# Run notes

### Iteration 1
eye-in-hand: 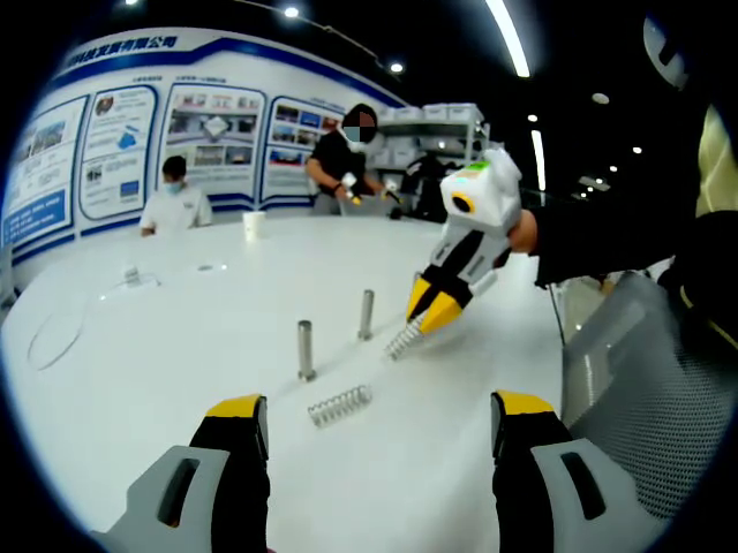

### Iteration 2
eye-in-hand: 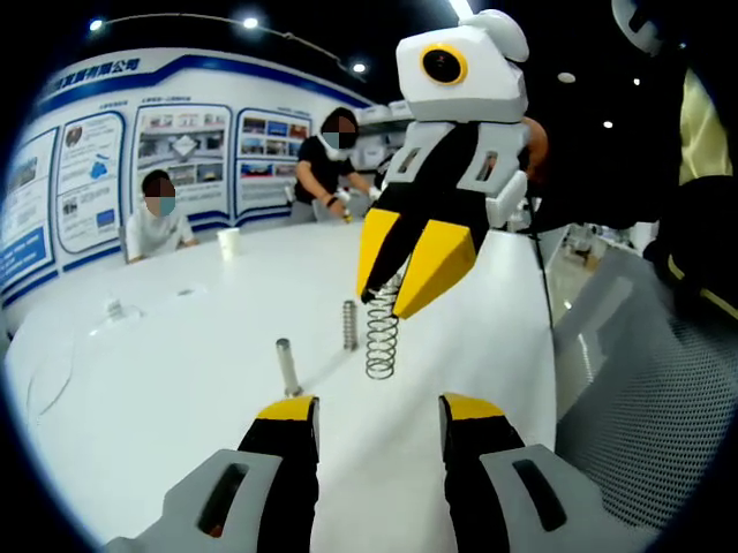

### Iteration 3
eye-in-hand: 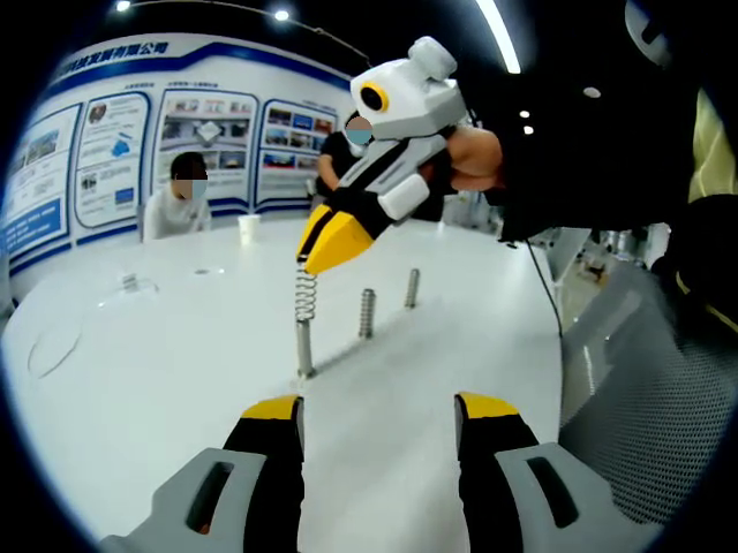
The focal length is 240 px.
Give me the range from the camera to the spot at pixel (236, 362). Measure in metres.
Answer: 0.209
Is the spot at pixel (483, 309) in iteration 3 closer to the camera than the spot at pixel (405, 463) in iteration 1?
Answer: No.
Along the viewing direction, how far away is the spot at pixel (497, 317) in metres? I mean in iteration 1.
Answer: 0.377
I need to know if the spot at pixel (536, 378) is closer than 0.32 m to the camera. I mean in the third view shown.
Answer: Yes.
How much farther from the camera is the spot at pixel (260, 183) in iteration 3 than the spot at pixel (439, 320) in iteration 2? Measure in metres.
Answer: 1.709
